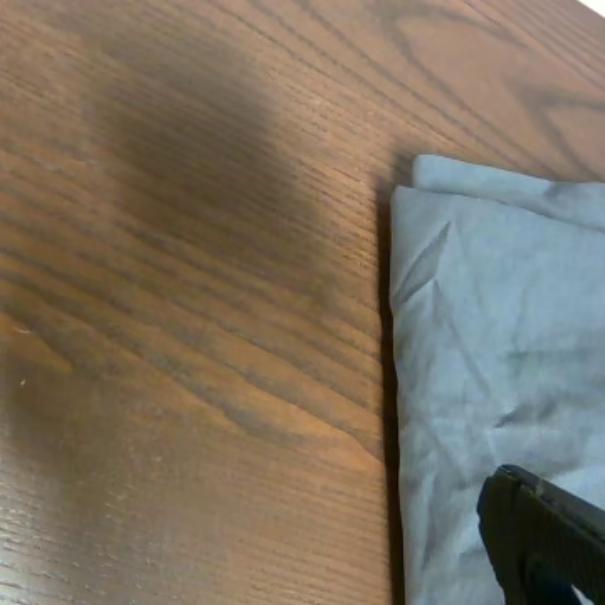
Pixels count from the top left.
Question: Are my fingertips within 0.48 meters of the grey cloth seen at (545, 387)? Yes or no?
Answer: Yes

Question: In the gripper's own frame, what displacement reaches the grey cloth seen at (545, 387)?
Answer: 0.154 meters to the right, 0.080 meters down, 0.147 meters forward

